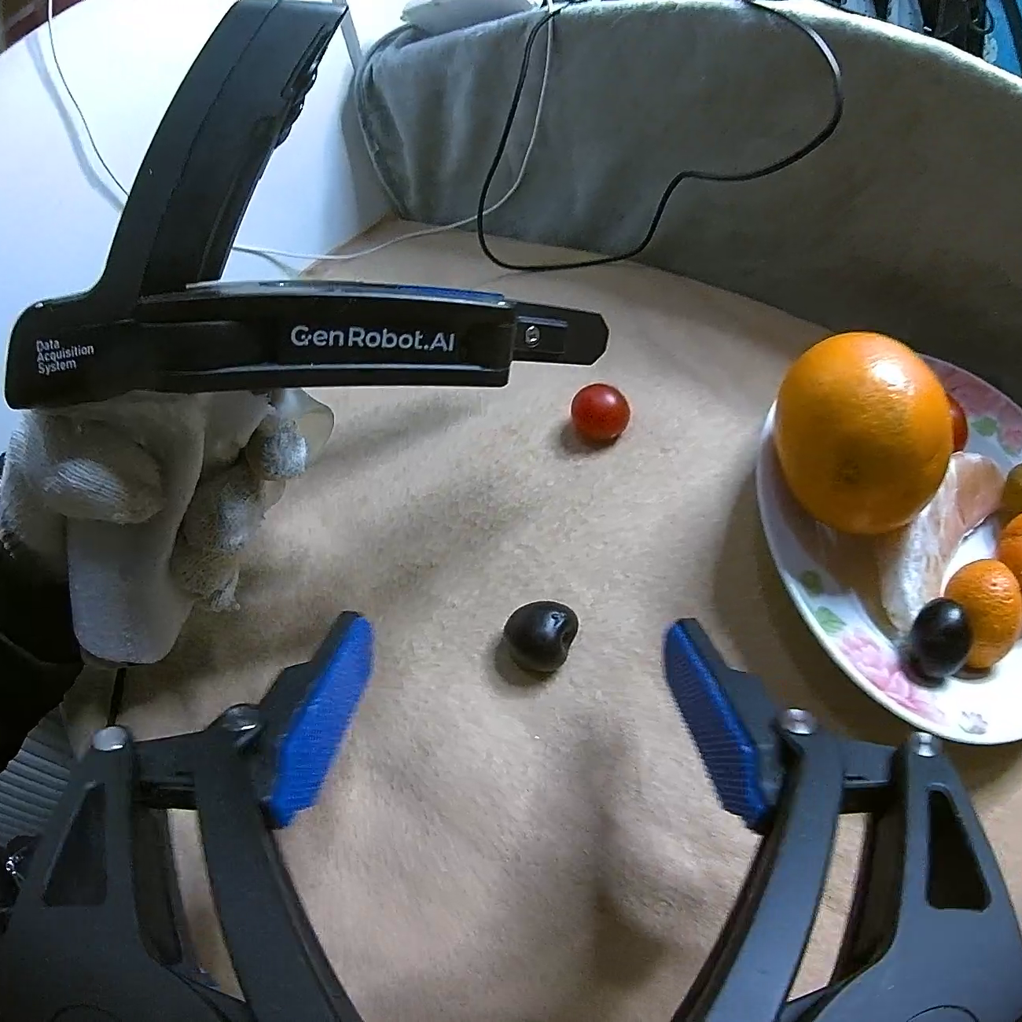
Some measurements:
### What's the length of the vector from the tan cloth at x=508, y=850 to the flowered white plate at x=826, y=569? (in cm)
Looks like 13.4 centimeters.

### Hey, how wide's the red tomato at x=599, y=409? (in cm)
The red tomato at x=599, y=409: about 2.5 centimeters.

### Give the depth of the tan cloth at x=508, y=850 relative to the camera. (in cm)
About 11.9 centimeters from the camera.

